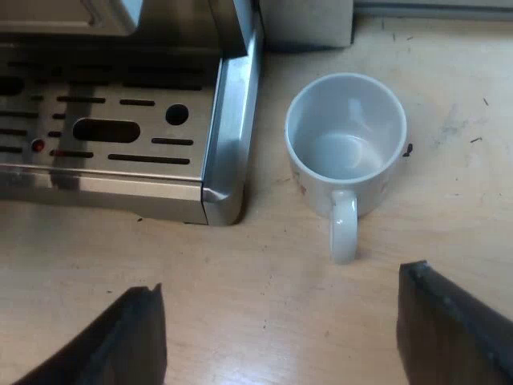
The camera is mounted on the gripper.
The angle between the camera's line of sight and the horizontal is 70°.
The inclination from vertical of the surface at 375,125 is 0°.
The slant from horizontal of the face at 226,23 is 89°.
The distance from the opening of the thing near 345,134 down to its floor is 9.0 cm.
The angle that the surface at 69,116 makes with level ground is 1°.
